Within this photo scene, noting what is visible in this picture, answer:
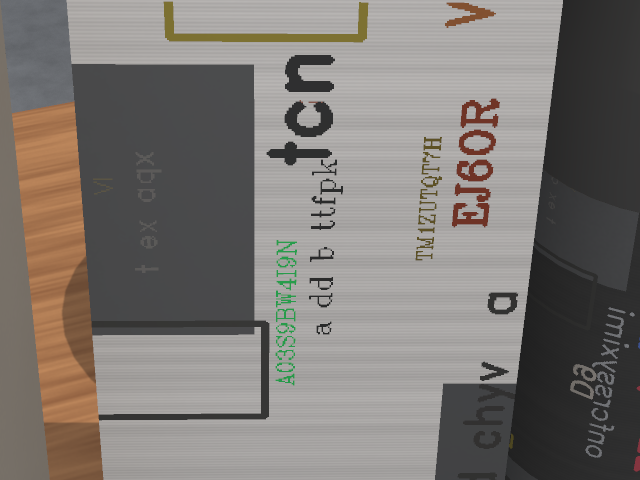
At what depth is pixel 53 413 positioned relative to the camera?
1.317 feet

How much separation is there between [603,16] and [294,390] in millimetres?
82

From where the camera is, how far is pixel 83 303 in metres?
0.44

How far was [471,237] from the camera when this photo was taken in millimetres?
253

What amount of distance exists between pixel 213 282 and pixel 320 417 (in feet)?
0.11

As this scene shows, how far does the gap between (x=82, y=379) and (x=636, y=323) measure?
0.17 metres

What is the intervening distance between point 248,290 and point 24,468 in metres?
0.05

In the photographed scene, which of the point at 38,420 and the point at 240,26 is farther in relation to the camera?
the point at 38,420

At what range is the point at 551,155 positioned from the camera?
0.926 feet

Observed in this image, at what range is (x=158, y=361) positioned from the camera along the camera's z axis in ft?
0.87

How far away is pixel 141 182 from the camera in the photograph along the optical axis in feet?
0.80

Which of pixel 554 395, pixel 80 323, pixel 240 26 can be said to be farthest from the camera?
pixel 80 323

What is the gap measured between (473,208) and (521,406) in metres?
0.08

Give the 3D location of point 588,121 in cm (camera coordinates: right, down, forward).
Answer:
(4.6, -2.0, 27.2)

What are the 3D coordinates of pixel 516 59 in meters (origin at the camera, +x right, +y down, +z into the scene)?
(0.029, -0.027, 0.235)

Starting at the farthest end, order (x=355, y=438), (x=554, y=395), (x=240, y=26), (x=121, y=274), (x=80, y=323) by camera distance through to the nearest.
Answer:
(x=80, y=323), (x=554, y=395), (x=355, y=438), (x=121, y=274), (x=240, y=26)

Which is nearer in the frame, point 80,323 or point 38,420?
point 38,420

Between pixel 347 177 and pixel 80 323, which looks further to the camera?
pixel 80 323

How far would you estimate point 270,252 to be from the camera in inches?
9.98

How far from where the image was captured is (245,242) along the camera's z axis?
25.2 centimetres

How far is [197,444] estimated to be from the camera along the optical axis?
0.908 feet

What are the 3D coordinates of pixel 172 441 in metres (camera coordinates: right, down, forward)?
(-0.026, 0.035, 0.276)
